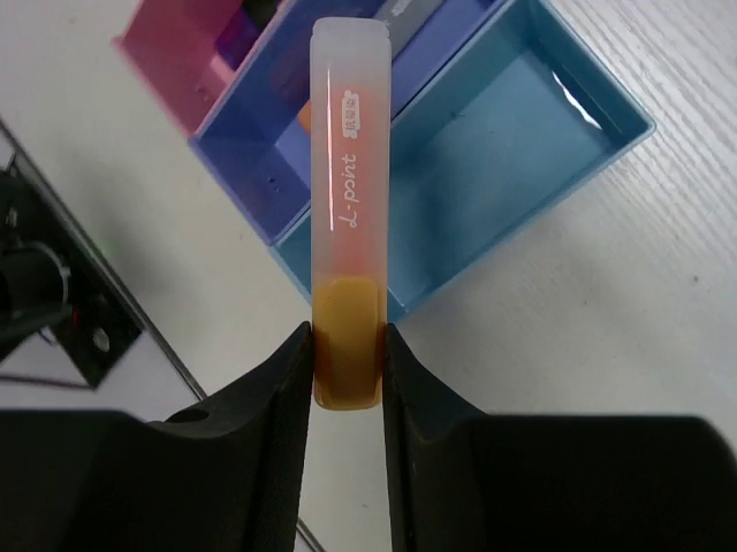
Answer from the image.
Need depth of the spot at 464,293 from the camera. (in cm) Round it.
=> 28 cm
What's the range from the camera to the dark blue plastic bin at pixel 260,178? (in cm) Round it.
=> 27 cm
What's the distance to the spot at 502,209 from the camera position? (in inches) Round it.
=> 10 in
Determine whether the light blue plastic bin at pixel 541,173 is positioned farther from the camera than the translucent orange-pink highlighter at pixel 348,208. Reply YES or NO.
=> YES
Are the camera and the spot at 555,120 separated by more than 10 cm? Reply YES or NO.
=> YES
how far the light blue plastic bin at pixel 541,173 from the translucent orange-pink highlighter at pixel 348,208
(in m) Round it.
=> 0.16 m
